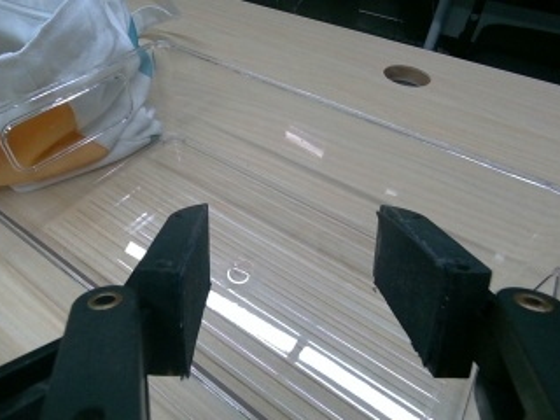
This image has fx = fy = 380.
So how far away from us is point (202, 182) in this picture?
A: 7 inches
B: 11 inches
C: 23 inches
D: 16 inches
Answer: B
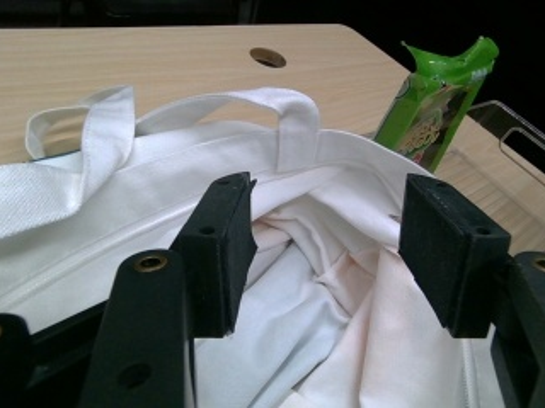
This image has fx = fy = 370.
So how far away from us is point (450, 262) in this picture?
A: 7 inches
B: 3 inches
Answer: B
